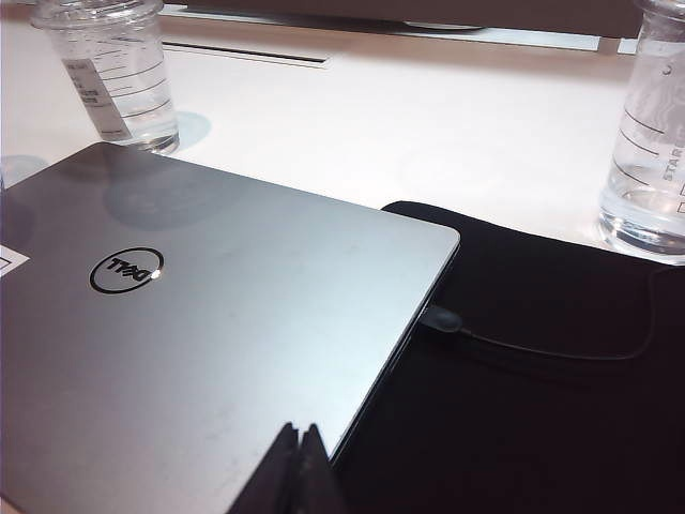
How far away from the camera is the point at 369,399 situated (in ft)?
0.675

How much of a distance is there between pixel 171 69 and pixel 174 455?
555mm

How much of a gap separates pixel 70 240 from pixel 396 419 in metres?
0.227

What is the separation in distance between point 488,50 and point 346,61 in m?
0.180

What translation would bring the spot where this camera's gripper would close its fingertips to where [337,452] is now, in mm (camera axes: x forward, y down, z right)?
(92, 38, 5)

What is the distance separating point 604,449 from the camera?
0.198 meters

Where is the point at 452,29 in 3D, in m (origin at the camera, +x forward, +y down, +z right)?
(0.685, -0.316, 0.145)

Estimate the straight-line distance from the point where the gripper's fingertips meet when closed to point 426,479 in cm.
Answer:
11.5

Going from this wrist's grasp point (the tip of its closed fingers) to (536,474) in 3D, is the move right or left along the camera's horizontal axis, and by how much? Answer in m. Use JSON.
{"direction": "right", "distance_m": 0.082}

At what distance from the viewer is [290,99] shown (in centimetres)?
52.3

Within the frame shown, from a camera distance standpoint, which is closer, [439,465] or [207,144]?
[439,465]

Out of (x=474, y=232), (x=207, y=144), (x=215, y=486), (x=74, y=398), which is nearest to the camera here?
(x=215, y=486)

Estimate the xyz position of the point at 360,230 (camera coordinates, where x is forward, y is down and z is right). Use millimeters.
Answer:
(293, -15, 7)

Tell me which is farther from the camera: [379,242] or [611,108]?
[611,108]

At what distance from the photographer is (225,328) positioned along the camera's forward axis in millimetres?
237

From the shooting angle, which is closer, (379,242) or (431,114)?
(379,242)

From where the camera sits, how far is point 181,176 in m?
0.356

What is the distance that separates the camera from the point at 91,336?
0.237m

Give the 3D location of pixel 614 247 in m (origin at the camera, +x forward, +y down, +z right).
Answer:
(0.307, -0.005, 0.167)

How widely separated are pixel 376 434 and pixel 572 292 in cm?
13.8

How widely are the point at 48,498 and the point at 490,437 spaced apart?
0.171m

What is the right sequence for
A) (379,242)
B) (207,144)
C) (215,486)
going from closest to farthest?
(215,486) < (379,242) < (207,144)

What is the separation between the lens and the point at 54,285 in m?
0.269

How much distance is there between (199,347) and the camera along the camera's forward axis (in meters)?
0.228

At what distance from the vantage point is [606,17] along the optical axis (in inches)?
21.90

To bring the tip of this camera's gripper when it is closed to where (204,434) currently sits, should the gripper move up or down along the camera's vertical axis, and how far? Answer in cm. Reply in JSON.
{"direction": "down", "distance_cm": 3.4}

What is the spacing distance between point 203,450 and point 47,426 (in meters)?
0.069
